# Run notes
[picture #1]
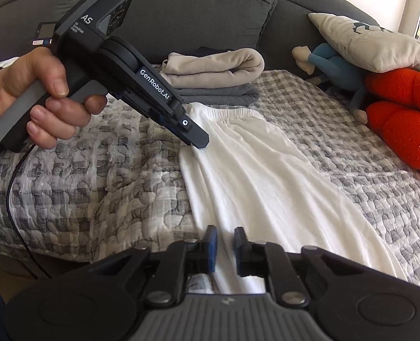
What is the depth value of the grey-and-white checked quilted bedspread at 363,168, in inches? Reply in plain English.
Estimated at 12.4 in.

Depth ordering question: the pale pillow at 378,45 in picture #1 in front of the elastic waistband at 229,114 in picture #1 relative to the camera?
No

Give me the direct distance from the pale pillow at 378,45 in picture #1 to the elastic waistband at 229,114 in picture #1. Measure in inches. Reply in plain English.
Estimated: 17.5 in.

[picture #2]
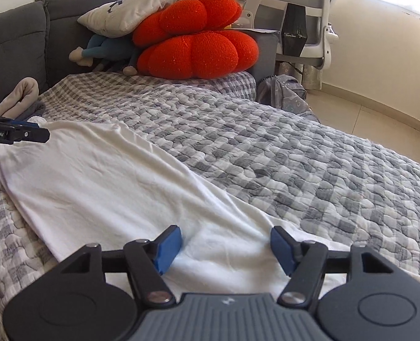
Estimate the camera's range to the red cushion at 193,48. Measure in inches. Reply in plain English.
20.2 in, roughly.

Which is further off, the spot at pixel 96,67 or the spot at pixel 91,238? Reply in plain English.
That would be the spot at pixel 96,67.

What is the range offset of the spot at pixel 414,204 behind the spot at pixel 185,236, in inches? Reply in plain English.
That's about 1.0 in.

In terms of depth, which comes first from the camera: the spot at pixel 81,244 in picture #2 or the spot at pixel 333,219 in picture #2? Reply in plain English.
The nearer one is the spot at pixel 81,244 in picture #2.

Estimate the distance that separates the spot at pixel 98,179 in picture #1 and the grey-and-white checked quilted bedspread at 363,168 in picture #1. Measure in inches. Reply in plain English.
About 15.2 in, straight-line.

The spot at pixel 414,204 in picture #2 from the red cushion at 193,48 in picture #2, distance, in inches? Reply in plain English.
I'd say 21.7 in.

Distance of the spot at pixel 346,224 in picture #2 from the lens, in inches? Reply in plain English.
Depth: 6.7 in.

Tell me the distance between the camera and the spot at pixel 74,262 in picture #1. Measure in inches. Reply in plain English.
The spot at pixel 74,262 in picture #1 sits about 8.7 in away.

